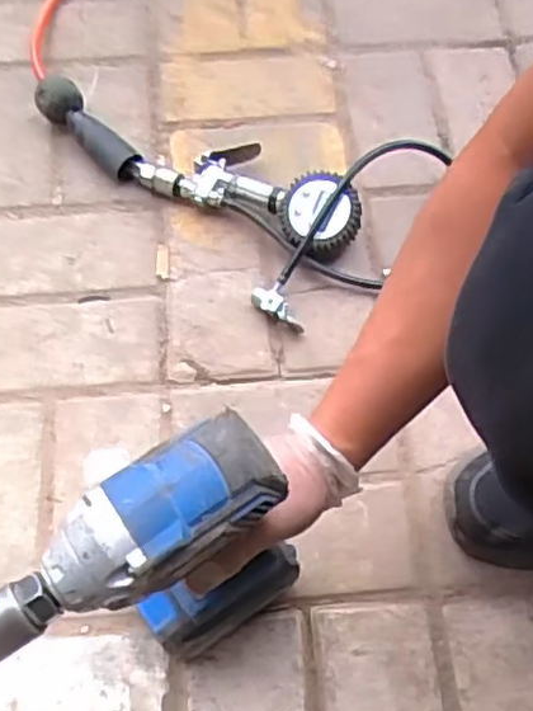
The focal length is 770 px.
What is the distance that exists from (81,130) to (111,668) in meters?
0.50

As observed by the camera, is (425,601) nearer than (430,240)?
No

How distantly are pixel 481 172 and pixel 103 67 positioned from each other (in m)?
0.53

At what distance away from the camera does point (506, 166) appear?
40.4 centimetres

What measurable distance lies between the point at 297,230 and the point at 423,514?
0.901 ft

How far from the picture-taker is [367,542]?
0.60m

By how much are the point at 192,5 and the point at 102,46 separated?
0.350ft

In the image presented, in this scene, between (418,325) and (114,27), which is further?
(114,27)

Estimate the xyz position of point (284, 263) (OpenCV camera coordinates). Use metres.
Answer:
(0.017, -0.084, 0.716)

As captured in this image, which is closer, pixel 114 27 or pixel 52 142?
pixel 52 142

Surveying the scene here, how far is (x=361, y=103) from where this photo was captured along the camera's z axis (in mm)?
809

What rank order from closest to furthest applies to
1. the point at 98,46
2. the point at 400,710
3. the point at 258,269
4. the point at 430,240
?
the point at 430,240 < the point at 400,710 < the point at 258,269 < the point at 98,46

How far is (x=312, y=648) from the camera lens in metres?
0.56

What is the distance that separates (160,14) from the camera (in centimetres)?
83.9

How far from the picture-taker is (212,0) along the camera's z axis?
0.87m

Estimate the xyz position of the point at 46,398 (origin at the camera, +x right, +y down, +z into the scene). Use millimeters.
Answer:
(-188, 37, 659)

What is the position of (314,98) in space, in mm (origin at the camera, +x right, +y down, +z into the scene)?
(50, -262, 811)

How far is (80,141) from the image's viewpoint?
2.516ft

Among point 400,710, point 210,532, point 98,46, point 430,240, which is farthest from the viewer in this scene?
point 98,46

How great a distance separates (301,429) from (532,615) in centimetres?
26.6

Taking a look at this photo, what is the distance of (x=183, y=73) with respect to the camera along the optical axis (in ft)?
2.70

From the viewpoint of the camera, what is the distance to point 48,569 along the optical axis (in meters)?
0.37

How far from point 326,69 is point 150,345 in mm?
366
